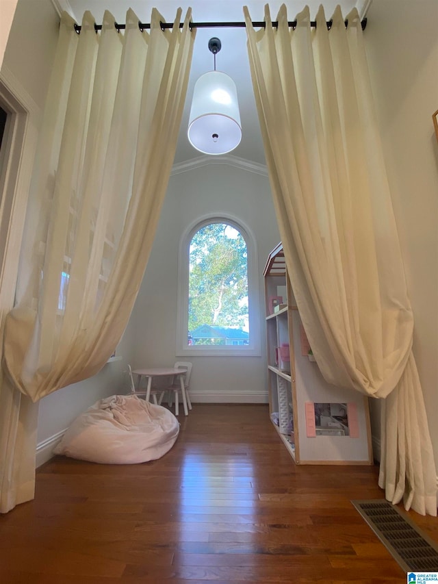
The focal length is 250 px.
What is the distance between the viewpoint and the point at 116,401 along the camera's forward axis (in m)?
2.20

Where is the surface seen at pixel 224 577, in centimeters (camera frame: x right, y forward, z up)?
(2, 84, -95)

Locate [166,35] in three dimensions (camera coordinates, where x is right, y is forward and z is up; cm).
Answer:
(-32, 157, 158)

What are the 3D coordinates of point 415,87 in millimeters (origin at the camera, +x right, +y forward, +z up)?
(982, 1274, 1025)

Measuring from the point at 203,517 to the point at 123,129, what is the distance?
2.00m

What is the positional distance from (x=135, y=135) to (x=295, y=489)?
213cm

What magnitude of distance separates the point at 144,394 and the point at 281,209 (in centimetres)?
234

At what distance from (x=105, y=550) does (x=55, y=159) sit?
1.86 metres

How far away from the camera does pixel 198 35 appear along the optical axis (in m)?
2.19

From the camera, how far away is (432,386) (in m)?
1.20

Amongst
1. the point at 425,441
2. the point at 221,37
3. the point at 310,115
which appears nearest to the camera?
the point at 425,441

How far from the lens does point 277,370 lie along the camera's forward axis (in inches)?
82.3

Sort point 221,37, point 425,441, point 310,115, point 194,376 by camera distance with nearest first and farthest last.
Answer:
point 425,441
point 310,115
point 221,37
point 194,376

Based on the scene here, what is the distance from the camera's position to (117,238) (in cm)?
138

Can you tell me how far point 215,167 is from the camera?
3.88 m

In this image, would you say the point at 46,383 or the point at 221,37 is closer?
the point at 46,383

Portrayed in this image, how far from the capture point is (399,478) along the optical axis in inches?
48.3

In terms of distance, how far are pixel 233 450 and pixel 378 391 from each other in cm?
111

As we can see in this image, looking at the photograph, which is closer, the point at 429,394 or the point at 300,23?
the point at 429,394

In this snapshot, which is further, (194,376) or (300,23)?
(194,376)

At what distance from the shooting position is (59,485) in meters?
1.39

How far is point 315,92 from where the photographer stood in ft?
4.70

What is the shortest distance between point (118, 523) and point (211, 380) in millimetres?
2217
